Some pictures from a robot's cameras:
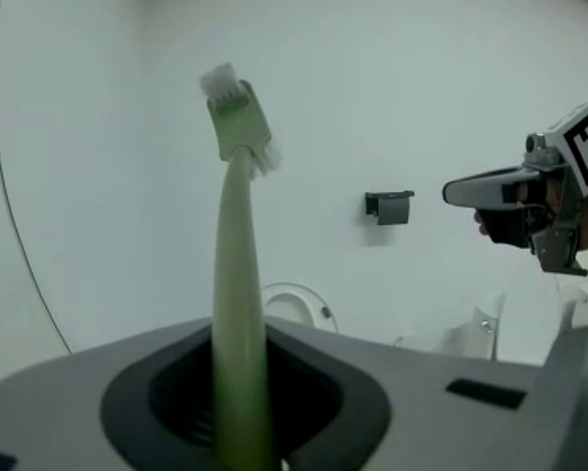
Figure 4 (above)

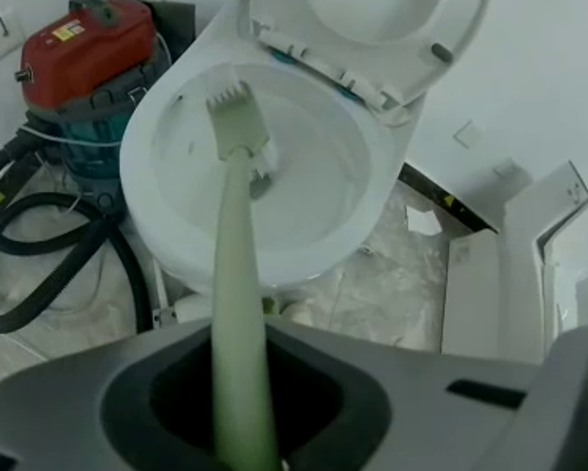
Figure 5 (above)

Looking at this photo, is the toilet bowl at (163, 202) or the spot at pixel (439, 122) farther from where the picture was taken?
It would be the spot at pixel (439, 122).
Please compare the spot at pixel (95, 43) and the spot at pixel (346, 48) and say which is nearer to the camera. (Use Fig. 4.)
Pretty sure it's the spot at pixel (95, 43).
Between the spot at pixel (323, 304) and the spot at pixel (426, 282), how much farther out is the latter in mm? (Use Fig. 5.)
It's 208 mm farther away.
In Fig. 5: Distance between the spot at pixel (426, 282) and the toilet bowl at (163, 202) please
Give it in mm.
approx 975 mm
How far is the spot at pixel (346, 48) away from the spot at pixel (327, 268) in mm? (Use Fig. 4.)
Around 1026 mm, point to point.
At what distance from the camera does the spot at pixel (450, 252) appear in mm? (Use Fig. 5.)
About 1020 mm from the camera.
